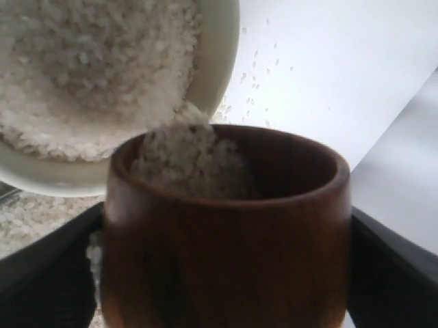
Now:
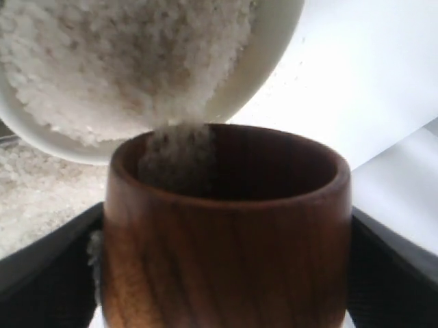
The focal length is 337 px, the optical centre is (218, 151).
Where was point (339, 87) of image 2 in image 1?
[326, 57]
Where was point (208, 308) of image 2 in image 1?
moved
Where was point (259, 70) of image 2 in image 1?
[224, 58]
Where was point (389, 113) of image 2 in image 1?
[392, 67]
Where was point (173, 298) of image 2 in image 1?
moved
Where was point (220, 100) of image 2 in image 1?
[199, 99]
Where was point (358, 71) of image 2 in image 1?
[340, 35]
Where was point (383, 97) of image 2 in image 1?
[378, 53]
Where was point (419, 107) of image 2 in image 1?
[422, 52]
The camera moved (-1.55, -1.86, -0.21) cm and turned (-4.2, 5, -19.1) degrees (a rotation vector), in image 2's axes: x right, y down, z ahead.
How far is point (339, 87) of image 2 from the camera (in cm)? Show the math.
Same point in image 1: (326, 57)
Lens distortion: small
Without the rotation = (326, 57) rotated by (4.2, -5, 19.1) degrees = (325, 69)
Shift in y = 69 - 87 = -18 px
Pixels from centre = 69 - 151 = -82 px
Depth = (focal length * move down - pixels from centre * move ahead) / shift = (337 * (-1.86) - (-82) * (-0.21)) / (-18) = (-626.82 - 17.22) / (-18) = -644.04 / (-18) = 35.8 cm
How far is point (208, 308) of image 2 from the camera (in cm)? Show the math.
Same point in image 1: it moved, so can't triangulate
Depth ~ 7.1 cm
